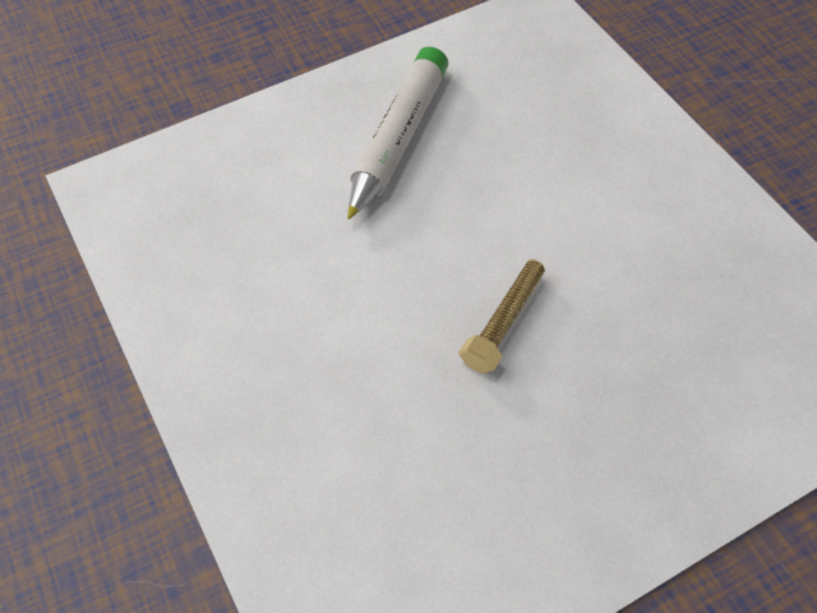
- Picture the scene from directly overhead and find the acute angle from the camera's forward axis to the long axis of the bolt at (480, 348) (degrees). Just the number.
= 33
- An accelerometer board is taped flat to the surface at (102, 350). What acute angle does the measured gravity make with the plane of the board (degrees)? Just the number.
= 90
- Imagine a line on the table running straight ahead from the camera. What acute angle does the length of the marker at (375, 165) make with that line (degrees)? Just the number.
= 23
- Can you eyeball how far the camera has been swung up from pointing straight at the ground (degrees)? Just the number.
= 32
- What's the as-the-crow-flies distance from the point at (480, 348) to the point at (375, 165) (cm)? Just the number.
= 9.1
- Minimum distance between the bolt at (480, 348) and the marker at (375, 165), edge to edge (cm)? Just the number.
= 6.5
